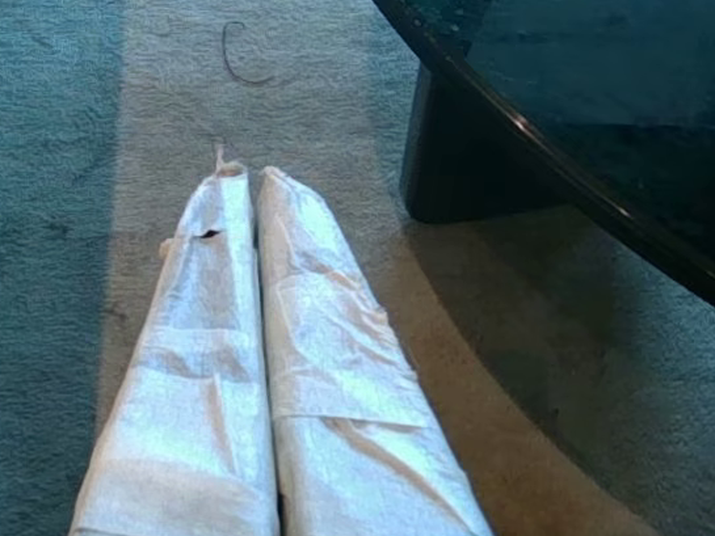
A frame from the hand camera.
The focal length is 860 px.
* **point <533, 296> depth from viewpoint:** 88.3cm
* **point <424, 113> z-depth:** 73.3cm
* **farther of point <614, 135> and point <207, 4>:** point <207, 4>
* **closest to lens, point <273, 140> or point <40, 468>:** point <40, 468>
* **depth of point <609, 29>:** 44.2cm
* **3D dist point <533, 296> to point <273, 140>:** 30.6cm
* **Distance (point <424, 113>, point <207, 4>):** 39.2cm
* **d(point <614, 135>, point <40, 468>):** 55.2cm
